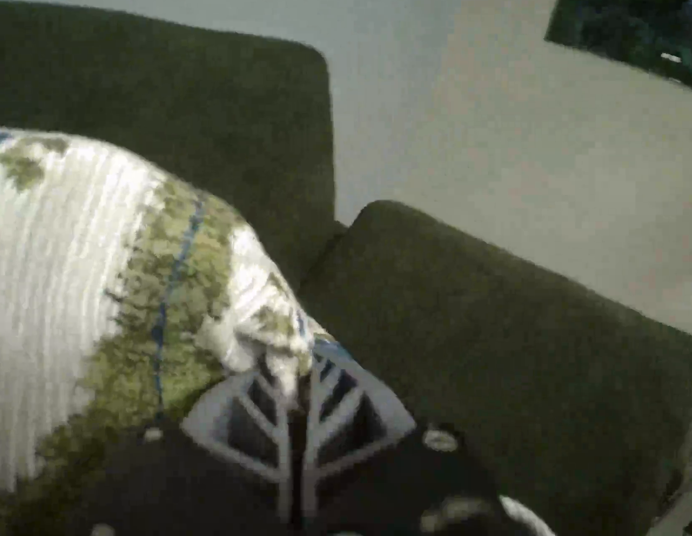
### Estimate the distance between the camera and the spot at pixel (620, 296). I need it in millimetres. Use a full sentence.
From the lens, the spot at pixel (620, 296) is about 1262mm away.

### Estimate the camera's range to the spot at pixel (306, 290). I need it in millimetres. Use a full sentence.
The distance between the camera and the spot at pixel (306, 290) comes out to 562mm.

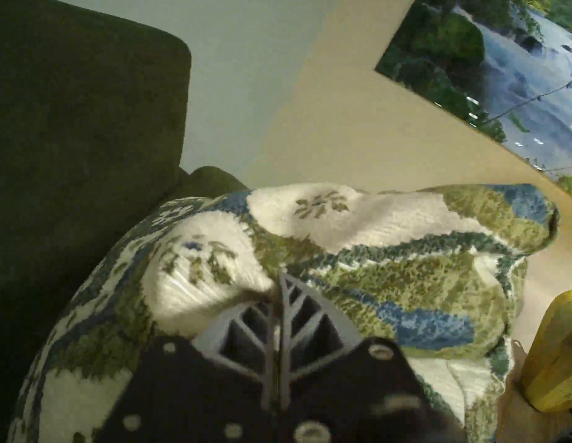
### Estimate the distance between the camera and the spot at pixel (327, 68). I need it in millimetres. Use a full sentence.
From the lens, the spot at pixel (327, 68) is about 1363mm away.

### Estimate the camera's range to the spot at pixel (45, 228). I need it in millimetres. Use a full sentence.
The distance between the camera and the spot at pixel (45, 228) comes out to 402mm.

